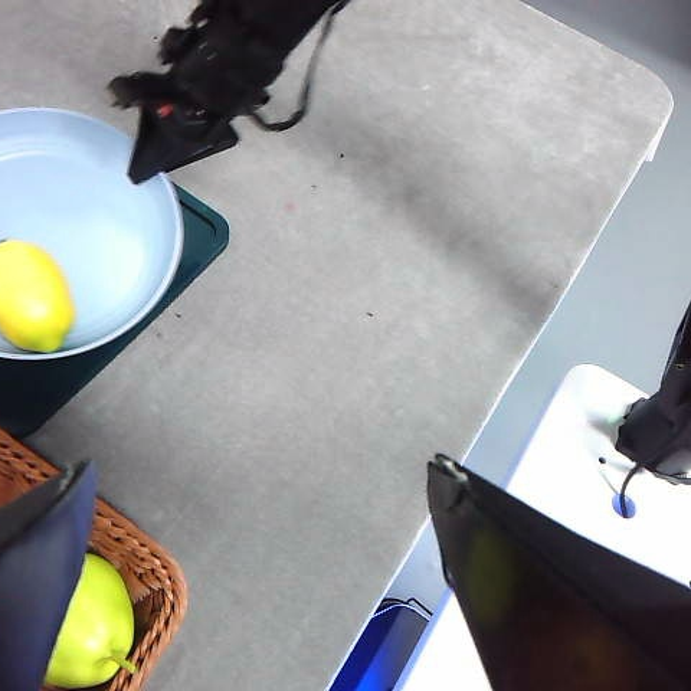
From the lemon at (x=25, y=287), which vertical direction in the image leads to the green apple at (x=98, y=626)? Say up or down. Down.
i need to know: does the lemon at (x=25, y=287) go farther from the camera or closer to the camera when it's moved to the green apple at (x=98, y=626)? Closer.
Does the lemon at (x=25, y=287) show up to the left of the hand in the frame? Yes.
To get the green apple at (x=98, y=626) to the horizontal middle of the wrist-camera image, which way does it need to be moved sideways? Right.
